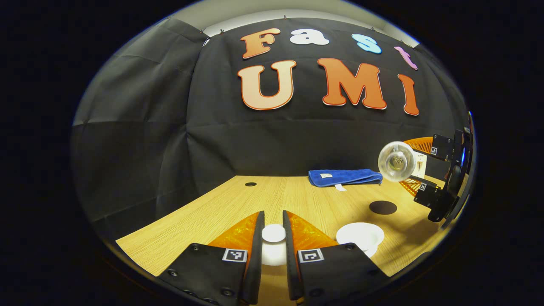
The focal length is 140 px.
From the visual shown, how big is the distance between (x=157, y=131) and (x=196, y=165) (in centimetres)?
32.5

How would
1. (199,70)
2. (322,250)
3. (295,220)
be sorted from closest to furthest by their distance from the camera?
1. (322,250)
2. (295,220)
3. (199,70)

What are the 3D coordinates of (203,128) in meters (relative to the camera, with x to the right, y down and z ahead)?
(-0.386, -0.174, 0.674)

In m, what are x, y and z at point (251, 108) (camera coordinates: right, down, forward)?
(-0.115, -0.286, 0.681)

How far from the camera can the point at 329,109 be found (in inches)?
23.91

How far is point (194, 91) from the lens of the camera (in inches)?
23.94

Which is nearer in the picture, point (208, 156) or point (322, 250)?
point (322, 250)

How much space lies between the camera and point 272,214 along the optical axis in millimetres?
368

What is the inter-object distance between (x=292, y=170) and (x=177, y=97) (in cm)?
78.7

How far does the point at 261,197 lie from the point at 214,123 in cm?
51.4

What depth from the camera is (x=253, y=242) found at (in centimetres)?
8.2

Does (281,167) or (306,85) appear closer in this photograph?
(306,85)

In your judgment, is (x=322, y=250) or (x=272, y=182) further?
(x=272, y=182)

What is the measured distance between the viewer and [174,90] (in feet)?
1.649

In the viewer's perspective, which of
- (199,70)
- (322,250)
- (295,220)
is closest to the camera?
(322,250)

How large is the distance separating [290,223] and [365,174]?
0.624 metres

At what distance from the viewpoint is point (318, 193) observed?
0.514m

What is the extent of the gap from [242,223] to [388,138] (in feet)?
2.669

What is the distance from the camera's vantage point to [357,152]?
0.627 metres

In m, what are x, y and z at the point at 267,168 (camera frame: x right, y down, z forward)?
(-0.027, 0.082, 0.759)

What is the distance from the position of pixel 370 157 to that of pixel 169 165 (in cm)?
105.1

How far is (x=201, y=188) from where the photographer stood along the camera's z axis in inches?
28.39

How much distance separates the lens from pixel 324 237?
0.277 ft
